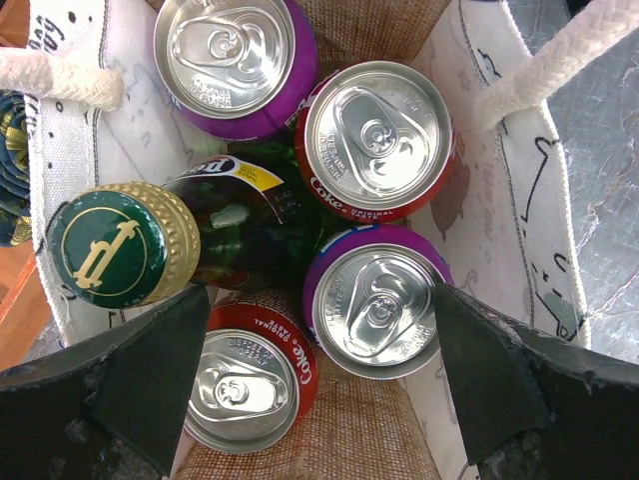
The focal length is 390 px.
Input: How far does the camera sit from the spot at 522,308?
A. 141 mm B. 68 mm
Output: A
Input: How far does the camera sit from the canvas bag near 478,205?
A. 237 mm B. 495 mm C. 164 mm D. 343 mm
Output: C
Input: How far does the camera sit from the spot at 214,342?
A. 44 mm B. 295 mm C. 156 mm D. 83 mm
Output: C
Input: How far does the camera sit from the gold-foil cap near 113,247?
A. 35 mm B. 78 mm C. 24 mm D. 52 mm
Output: B
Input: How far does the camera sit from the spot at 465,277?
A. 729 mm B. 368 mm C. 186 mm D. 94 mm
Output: C
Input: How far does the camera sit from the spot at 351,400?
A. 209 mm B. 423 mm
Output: A
